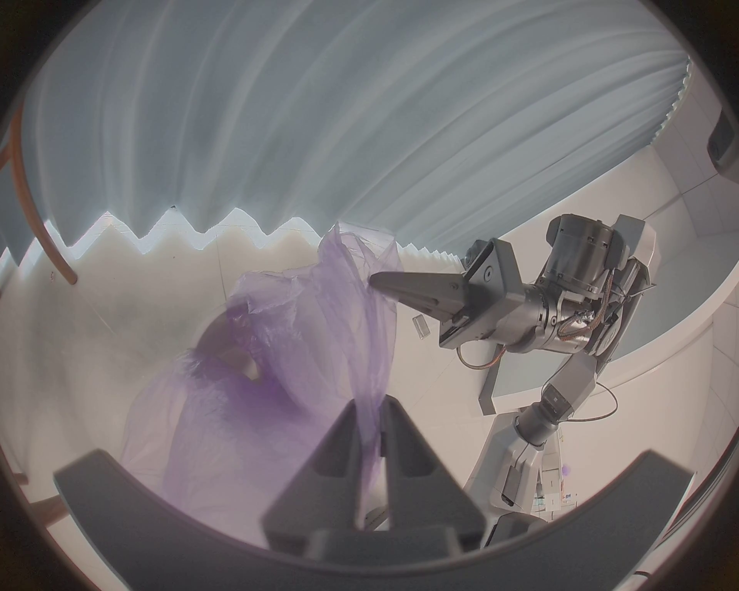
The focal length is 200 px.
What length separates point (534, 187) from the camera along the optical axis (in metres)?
0.882

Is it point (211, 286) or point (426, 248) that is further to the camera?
point (426, 248)

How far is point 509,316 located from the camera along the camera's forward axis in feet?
0.476

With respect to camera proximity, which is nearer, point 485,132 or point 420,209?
point 485,132

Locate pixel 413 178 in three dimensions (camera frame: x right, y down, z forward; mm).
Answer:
(154, -408, 622)

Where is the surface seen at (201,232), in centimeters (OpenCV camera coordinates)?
(-44.5, -16.7, 41.4)

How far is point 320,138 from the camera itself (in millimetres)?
337

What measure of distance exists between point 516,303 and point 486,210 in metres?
1.216

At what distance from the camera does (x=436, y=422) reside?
0.797 meters

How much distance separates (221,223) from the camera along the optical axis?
50.0cm

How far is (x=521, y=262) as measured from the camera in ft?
5.382

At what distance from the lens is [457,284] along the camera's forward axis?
0.160 m

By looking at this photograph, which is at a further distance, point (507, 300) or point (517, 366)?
point (517, 366)

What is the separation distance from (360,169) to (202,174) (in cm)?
40.3

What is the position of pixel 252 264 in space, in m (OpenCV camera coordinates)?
(-0.352, -0.093, 0.538)

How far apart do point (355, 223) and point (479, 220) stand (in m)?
0.888

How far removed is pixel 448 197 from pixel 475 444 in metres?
1.365

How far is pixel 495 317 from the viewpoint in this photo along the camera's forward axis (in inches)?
5.44

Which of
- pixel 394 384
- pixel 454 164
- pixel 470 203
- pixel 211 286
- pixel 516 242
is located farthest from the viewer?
pixel 516 242

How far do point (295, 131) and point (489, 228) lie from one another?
1500 mm

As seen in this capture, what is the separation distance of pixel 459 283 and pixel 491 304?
1.46 inches

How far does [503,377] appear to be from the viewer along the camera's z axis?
1.203 meters

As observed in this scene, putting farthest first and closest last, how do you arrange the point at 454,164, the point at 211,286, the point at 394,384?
the point at 394,384 → the point at 454,164 → the point at 211,286
